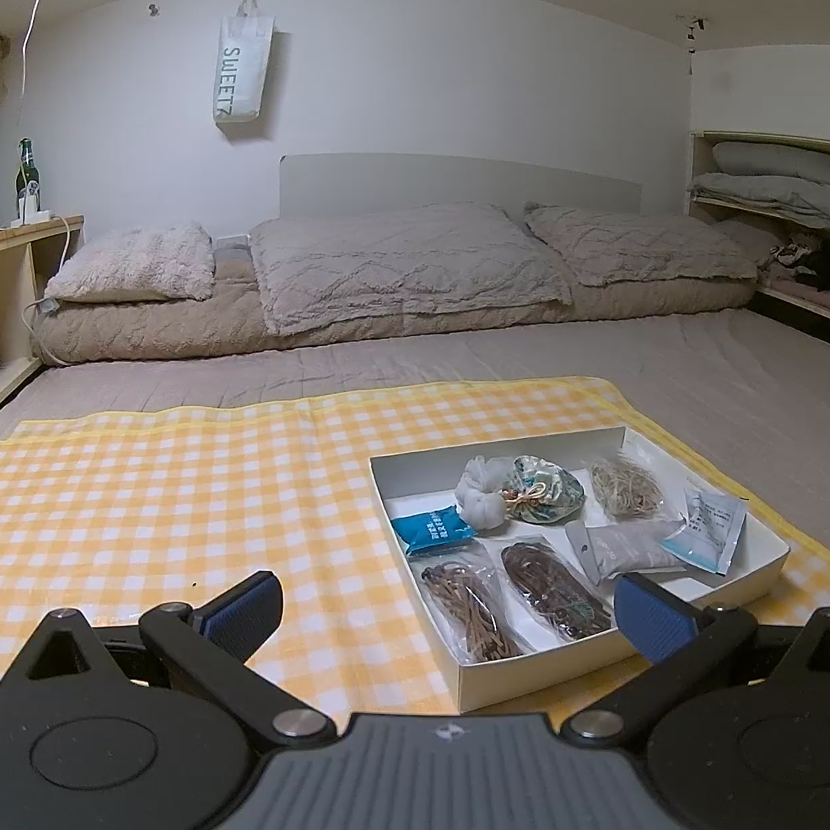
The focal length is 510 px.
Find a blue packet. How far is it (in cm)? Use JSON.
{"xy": [433, 530], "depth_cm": 44.1}
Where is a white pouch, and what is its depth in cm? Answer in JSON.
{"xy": [484, 493], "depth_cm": 47.8}
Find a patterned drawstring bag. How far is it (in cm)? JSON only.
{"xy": [548, 493], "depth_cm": 47.5}
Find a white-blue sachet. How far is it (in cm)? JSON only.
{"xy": [706, 530], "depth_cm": 40.9}
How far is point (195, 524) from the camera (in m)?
0.463
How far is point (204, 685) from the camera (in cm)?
6.7
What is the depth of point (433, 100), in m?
1.140
